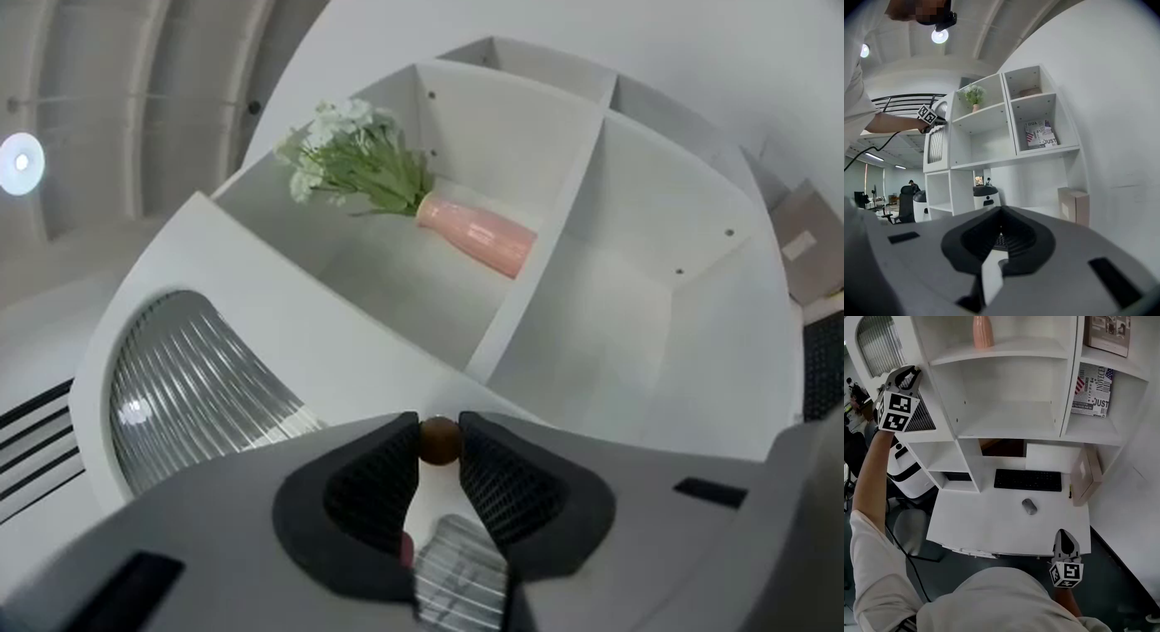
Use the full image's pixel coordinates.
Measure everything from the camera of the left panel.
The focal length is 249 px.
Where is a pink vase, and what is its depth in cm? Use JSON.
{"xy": [474, 235], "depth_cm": 25.4}
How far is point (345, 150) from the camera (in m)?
0.230
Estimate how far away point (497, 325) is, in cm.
14.8
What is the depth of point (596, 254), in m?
0.442
